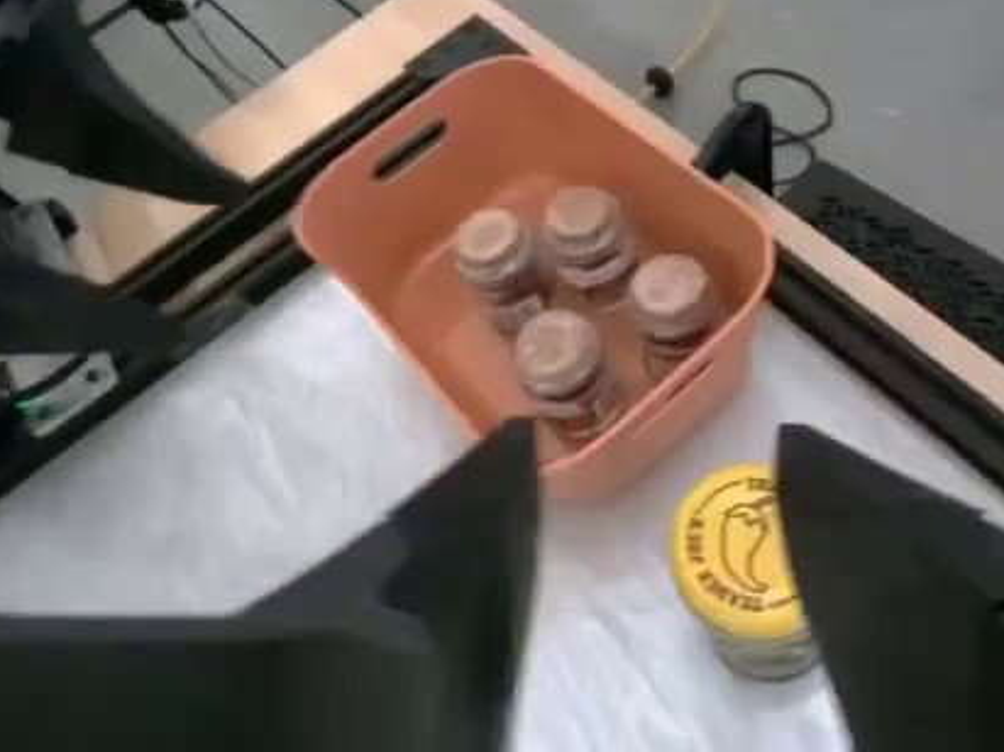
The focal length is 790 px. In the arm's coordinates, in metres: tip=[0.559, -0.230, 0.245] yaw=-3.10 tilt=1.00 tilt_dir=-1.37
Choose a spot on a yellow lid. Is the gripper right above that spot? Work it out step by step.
Yellow lid: at (731, 565)
Going straight down, the gripper lands at: (743, 655)
Gap right in the picture: about 0.000 m
Gap up in the picture: about 0.022 m
Picture right, in the arm's axes = (cos(yaw), sin(yaw)) = (cos(-3.10), sin(-3.10)) = (-0.999, -0.042)
Picture up, in the arm's axes = (-sin(yaw), cos(yaw)) = (0.042, -0.999)
Move = gap right * picture right + gap up * picture up = 0.000 * (-0.999, -0.042) + 0.022 * (0.042, -0.999) = (0.001, -0.022) m
New position = tip + move = (0.559, -0.230) + (0.001, -0.022) = (0.560, -0.252) m
Distance to move = sqrt(0.001^2 + (-0.022)^2) = 0.022 m
Lined up (within 0.02 m)? 0.022 >= 0.02, so no
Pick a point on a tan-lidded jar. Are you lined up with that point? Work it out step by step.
Tan-lidded jar: at (558, 350)
Going straight down, the gripper lands at: (743, 655)
Gap right in the picture: about -0.064 m
Gap up in the picture: about 0.129 m
Picture right, in the arm's axes = (cos(yaw), sin(yaw)) = (cos(-3.10), sin(-3.10)) = (-0.999, -0.042)
Picture up, in the arm's axes = (-sin(yaw), cos(yaw)) = (0.042, -0.999)
Move = gap right * picture right + gap up * picture up = -0.064 * (-0.999, -0.042) + 0.129 * (0.042, -0.999) = (0.069, -0.126) m
New position = tip + move = (0.559, -0.230) + (0.069, -0.126) = (0.628, -0.356) m
Distance to move = sqrt(0.069^2 + (-0.126)^2) = 0.144 m
Lined up (within 0.02 m)? 0.144 >= 0.02, so no
